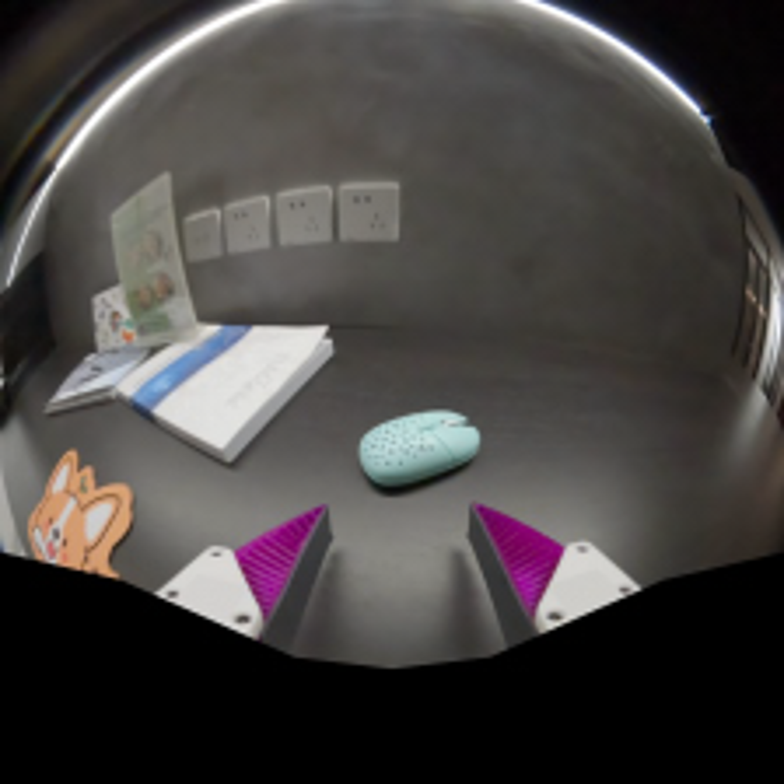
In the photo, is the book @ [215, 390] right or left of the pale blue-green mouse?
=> left
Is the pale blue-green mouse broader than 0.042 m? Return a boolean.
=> true
